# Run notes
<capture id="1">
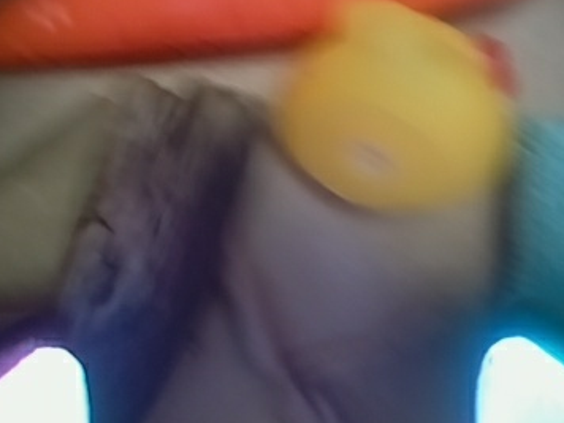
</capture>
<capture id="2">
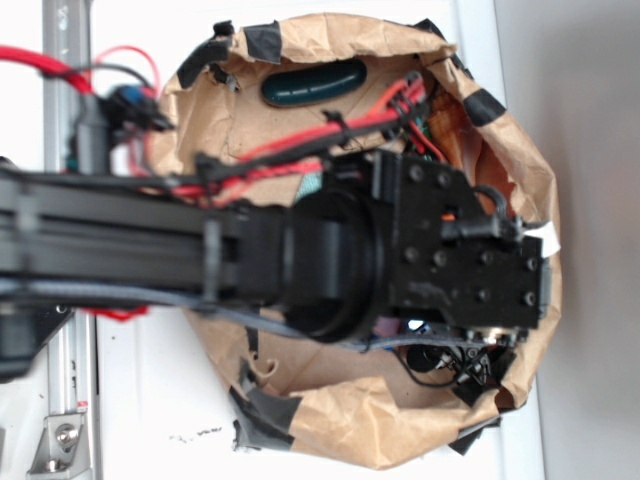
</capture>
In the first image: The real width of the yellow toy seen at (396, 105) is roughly 0.033 meters.
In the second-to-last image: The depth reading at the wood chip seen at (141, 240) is 0.077 meters.
